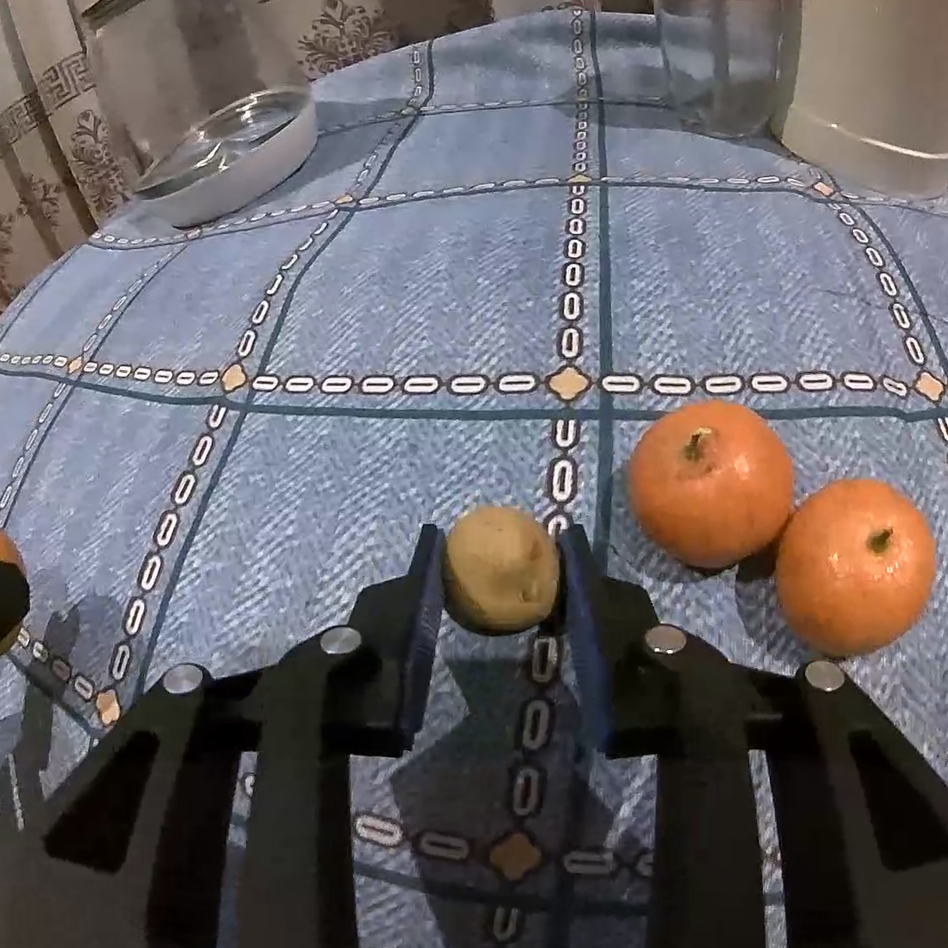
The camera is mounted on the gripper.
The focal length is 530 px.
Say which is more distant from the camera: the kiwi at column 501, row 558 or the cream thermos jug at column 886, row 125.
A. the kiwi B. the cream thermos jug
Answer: B
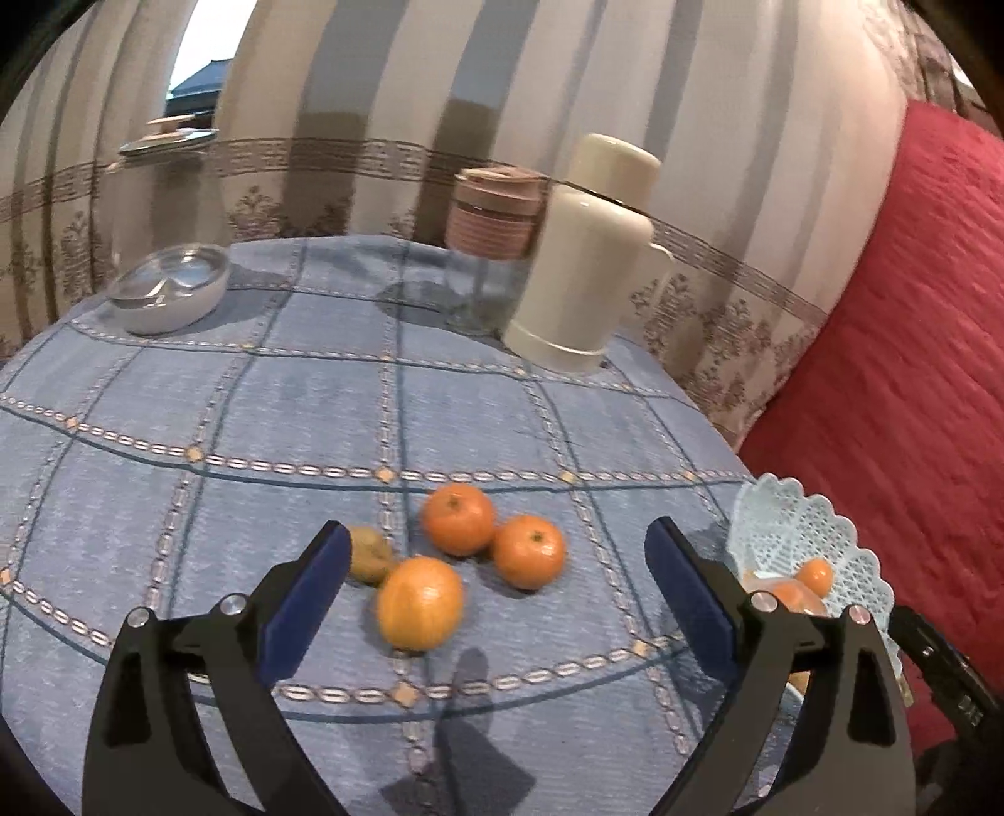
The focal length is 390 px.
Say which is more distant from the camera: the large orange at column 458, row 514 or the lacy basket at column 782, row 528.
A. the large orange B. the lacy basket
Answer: B
